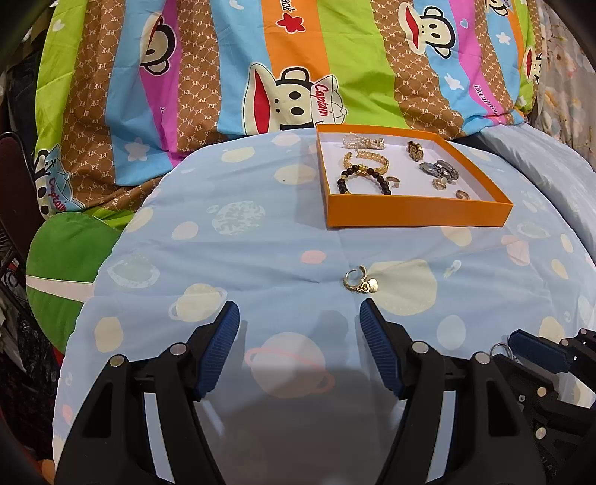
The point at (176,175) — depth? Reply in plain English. The point at (176,175) sits about 295 millimeters away.
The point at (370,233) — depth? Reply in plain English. The point at (370,233) sits about 186 millimeters away.
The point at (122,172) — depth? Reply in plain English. The point at (122,172) sits about 379 millimeters away.
